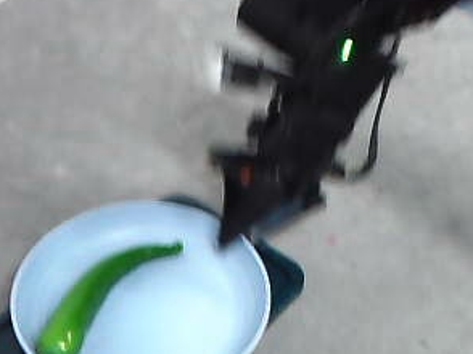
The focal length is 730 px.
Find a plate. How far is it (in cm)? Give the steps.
Position in the image: (180, 321)
Endpoints: (10, 302), (269, 302)
Size in the image = 269 - 10 = 259 px
Real size ≈ 20.7 cm
Distance from the camera = focal length * real size / size in the image = 730 * 20.7 / 259 = 58.3 cm
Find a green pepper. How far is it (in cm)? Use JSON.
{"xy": [58, 343], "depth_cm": 54.7}
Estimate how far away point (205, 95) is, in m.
0.818
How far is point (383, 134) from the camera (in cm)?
80.2
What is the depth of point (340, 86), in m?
0.531
